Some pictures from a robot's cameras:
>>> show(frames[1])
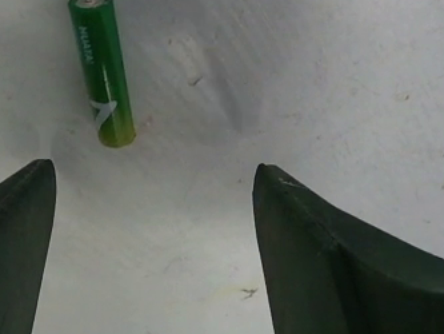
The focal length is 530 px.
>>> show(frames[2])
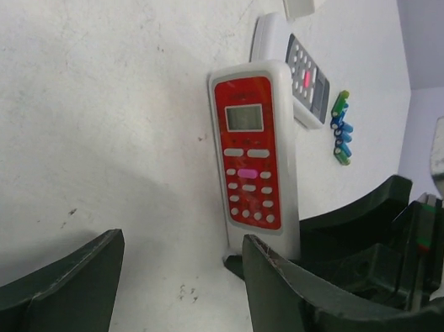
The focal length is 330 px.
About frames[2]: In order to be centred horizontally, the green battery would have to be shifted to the left.
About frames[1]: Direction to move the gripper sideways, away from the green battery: right.
